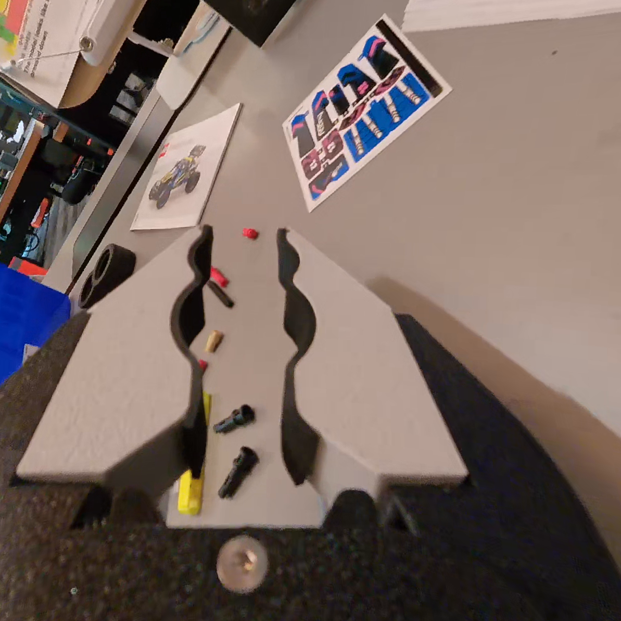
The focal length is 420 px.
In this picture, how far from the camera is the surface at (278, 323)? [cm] 20.0
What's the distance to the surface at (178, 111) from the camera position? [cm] 41.7
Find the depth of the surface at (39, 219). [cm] 352.8
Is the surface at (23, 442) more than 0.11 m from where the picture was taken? No.
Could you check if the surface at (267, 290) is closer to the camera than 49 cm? Yes.
